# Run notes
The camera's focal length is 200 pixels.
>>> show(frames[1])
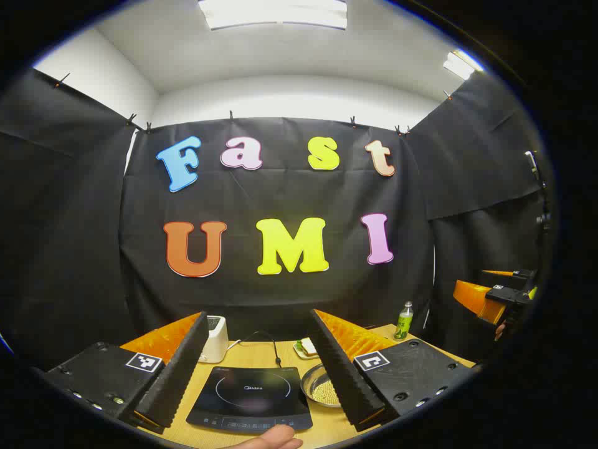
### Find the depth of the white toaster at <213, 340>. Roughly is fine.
From where the picture was taken, the white toaster at <213, 340> is about 497 mm away.

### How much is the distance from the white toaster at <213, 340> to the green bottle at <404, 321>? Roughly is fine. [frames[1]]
The white toaster at <213, 340> and the green bottle at <404, 321> are 709 mm apart.

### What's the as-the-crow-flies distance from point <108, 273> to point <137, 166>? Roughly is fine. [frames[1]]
The real-world distance between point <108, 273> and point <137, 166> is approximately 694 mm.

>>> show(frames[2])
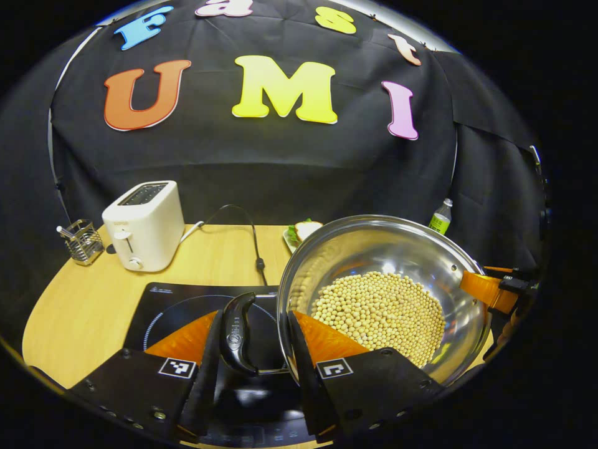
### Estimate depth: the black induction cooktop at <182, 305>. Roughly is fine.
The estimated depth of the black induction cooktop at <182, 305> from the camera is 233 mm.

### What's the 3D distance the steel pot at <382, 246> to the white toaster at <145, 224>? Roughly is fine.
Going straight from the steel pot at <382, 246> to the white toaster at <145, 224> covers 376 mm.

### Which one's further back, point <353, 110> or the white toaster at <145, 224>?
Seen from the camera, of point <353, 110> and the white toaster at <145, 224> the further one is point <353, 110>.

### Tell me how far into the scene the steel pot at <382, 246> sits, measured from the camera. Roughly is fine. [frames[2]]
The photo places the steel pot at <382, 246> at a depth of 243 mm.

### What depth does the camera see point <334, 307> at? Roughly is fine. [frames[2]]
Looking through the camera, point <334, 307> is about 196 mm away.

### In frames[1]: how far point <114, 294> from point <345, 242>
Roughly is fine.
Going straight from point <114, 294> to point <345, 242> covers 1174 mm.

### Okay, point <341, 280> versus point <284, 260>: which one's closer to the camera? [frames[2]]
Between point <284, 260> and point <341, 280>, the nearer to the camera turns out to be point <341, 280>.

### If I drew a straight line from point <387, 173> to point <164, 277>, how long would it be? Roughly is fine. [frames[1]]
The straight-line distance between point <387, 173> and point <164, 277> is 1386 mm.

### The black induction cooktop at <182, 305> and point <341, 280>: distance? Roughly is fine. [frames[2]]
The black induction cooktop at <182, 305> and point <341, 280> are 227 mm apart.

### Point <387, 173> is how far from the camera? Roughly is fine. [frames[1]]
From where the picture was taken, point <387, 173> is about 1115 mm away.

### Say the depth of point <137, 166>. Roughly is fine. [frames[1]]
The distance from the camera to point <137, 166> comes out to 802 mm.

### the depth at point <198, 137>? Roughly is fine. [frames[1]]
The depth of point <198, 137> is 975 mm.

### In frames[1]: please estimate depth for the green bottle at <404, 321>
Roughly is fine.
Looking through the camera, the green bottle at <404, 321> is about 624 mm away.

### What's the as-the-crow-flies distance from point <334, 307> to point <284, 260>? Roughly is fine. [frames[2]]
Straight-line distance, point <334, 307> to point <284, 260>: 265 mm.

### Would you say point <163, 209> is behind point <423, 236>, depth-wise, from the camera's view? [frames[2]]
Yes

